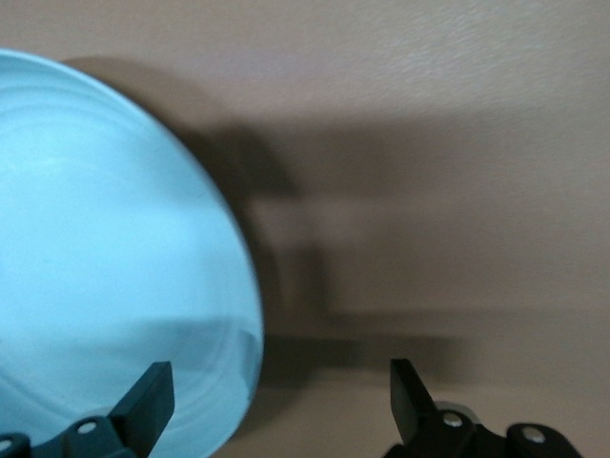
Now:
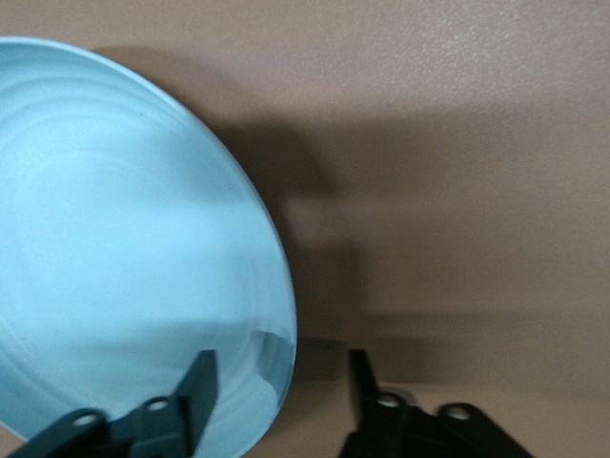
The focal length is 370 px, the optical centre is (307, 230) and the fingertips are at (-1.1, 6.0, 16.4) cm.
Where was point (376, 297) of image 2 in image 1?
[346, 295]
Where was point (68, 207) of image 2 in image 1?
[43, 212]
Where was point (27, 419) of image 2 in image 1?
[3, 419]
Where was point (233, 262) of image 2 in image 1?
[204, 265]
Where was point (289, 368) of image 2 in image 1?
[257, 367]
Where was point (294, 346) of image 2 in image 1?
[262, 346]
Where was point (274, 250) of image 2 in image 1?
[241, 254]
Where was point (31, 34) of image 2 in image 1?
[6, 44]
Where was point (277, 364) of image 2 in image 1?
[248, 362]
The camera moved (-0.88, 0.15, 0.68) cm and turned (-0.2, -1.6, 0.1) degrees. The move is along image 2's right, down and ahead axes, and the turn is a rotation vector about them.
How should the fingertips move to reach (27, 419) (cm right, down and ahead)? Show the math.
Match in image 1: (3, 419)
Lens distortion: small
Corrected for the turn = (3, 419) rotated by (0.2, 1.6, -0.1) degrees = (21, 414)
Parallax in x = 21 - 27 = -6 px, too small to triangulate
Estimated depth ≈ 20.0 cm
Right of the camera ≈ -15.3 cm
Down from the camera ≈ 10.3 cm
Offset = (right, down, depth) - fingertips = (-15.3, 10.3, 20.0) - (-1.1, 6.0, 16.4) = (-14.2, 4.3, 3.6) cm
Between the fingers? no
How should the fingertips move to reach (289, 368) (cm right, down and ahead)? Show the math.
Match in image 1: (257, 367)
Lens distortion: small
Corrected for the turn = (257, 367) rotated by (0.2, 1.6, -0.1) degrees = (268, 365)
Parallax in x = 268 - 289 = -21 px
Pixels from centre = 268 - 307 = -39 px
Depth = (focal length × move right - pixels from centre × move ahead) / parallax = (370 × (-0.88) - (-39) × 0.68) / (-21) = (-325.6 - (-26.52)) / (-21) = -299.08 / (-21) = 14.2 cm
Right of the camera = (x - centre x) × depth / focal length = (289 - 307) × 14.2 / 370 = -0.7 cm
Down from the camera = (y - centre y) × depth / focal length = (368 - 230) × 14.2 / 370 = 5.3 cm
Offset = (right, down, depth) - fingertips = (-0.7, 5.3, 14.2) - (-1.1, 6.0, 16.4) = (0.4, -0.7, -2.2) cm
Between the fingers? yes
